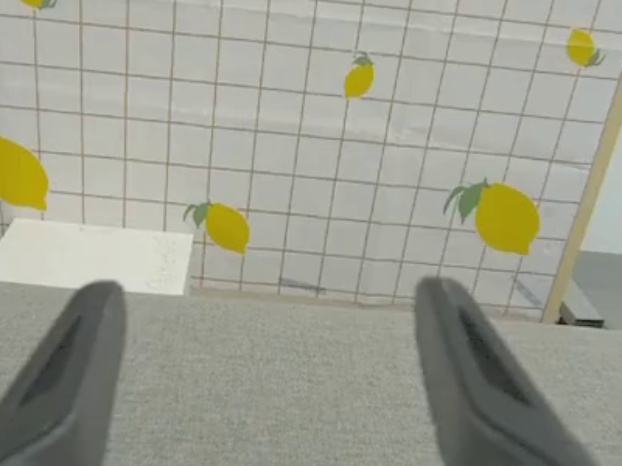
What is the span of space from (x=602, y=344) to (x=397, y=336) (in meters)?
0.117

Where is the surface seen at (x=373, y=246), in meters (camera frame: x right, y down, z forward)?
(0.073, 0.015, 0.934)

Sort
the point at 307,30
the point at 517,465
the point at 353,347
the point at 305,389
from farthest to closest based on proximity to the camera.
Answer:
the point at 307,30 > the point at 353,347 > the point at 305,389 > the point at 517,465

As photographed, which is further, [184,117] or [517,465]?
[184,117]

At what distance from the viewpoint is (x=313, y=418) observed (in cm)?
32.1

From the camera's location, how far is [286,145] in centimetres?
86.5

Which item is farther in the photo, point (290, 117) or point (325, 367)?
point (290, 117)

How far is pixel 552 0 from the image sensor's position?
81.5cm

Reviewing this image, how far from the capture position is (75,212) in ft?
2.902

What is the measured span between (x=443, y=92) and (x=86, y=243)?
0.438 meters

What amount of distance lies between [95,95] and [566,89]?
51.7 centimetres

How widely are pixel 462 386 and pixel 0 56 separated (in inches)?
32.03

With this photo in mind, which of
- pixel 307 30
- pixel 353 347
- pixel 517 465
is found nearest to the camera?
pixel 517 465

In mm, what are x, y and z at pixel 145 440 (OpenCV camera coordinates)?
(-66, 81, 292)

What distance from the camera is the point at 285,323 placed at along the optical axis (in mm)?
396

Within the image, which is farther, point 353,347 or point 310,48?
point 310,48

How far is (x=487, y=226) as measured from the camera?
3.048ft

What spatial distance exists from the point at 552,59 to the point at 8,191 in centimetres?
63.1

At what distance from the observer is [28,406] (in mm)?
81

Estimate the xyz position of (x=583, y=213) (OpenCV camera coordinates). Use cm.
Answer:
(31.8, -2.4, 92.7)

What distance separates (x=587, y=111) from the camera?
873 mm

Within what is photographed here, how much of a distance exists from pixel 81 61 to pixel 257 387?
0.578 m

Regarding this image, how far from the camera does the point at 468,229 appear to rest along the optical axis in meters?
0.930
